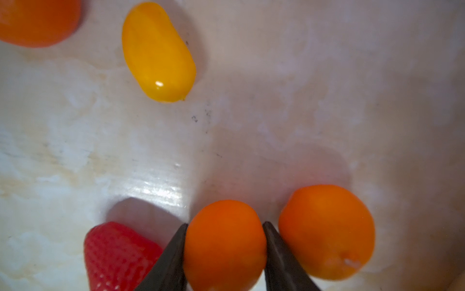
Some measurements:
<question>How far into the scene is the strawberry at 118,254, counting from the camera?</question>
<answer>0.079 m.</answer>
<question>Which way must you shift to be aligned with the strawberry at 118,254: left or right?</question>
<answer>Left.</answer>
